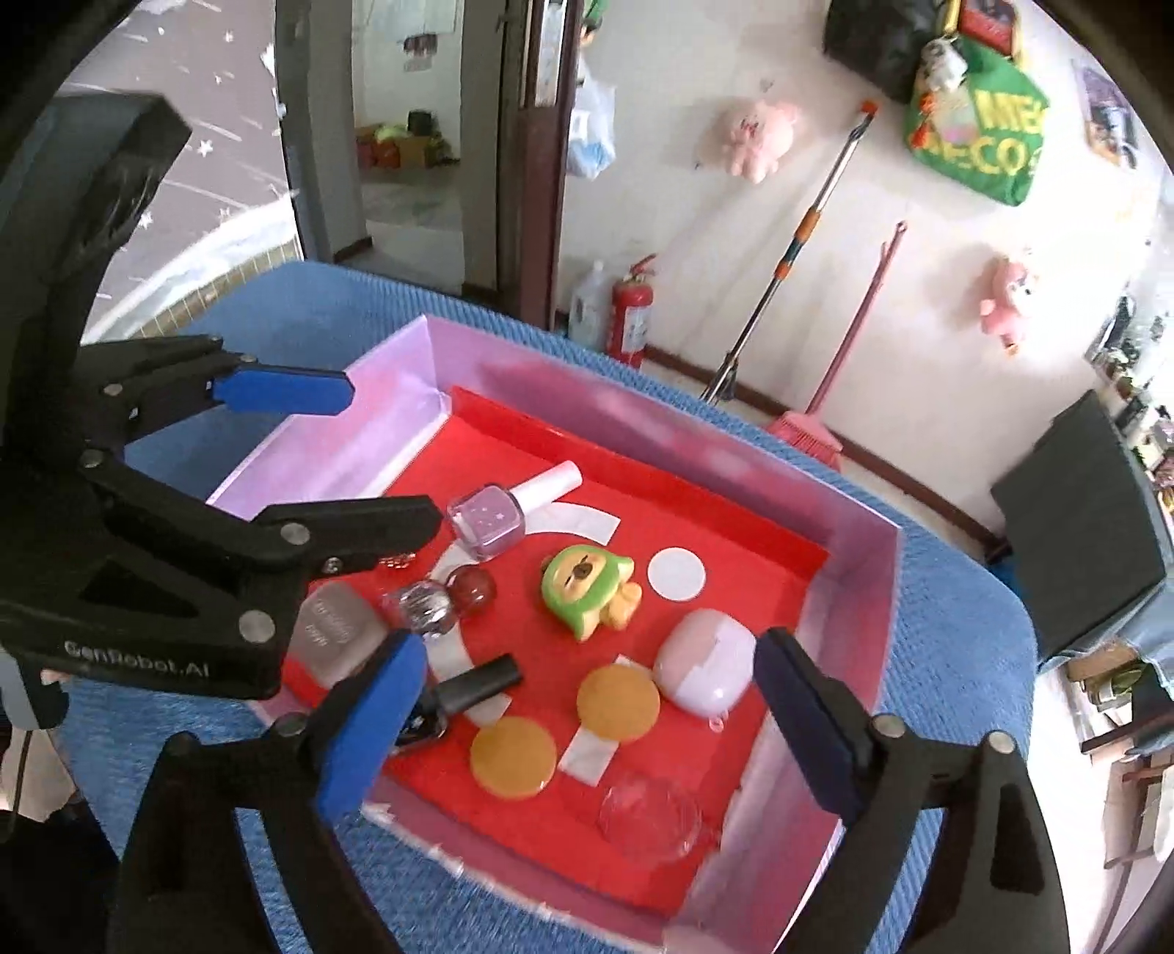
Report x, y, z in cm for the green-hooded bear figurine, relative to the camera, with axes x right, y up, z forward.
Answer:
(0.0, -3.6, 20.5)
